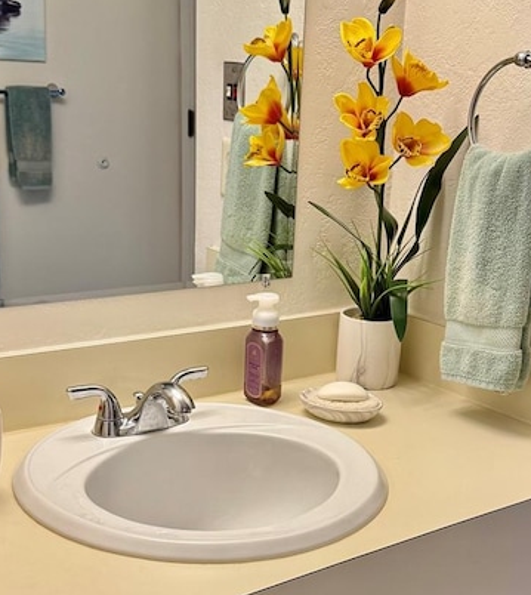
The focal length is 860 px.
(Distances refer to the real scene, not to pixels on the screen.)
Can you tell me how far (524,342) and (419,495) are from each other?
0.31m

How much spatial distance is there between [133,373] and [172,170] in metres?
0.31

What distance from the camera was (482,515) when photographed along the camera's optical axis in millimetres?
1047

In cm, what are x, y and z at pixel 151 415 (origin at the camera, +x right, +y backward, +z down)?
(-16, -117, 16)

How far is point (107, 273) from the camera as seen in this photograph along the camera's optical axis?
49.5 inches

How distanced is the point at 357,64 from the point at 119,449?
0.74m

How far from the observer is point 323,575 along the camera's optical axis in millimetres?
913

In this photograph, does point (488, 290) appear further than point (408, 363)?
No

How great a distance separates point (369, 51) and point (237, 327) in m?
0.47

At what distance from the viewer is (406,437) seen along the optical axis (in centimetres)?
126

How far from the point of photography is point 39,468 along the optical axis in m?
1.05

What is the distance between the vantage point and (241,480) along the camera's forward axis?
4.00ft

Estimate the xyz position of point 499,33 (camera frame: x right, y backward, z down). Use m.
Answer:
(0.36, -1.33, -0.41)

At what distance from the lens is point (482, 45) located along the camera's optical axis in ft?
4.45

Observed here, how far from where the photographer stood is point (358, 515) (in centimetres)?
100

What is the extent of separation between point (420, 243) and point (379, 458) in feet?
1.51

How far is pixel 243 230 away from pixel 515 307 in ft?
1.46

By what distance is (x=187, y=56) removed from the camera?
1.27 m

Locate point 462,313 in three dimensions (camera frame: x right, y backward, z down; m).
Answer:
(0.30, -1.28, 0.02)

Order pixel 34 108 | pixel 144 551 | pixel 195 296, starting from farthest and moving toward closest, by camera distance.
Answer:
pixel 195 296 → pixel 34 108 → pixel 144 551

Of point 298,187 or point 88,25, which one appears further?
point 298,187

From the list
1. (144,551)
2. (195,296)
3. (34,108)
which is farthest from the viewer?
(195,296)
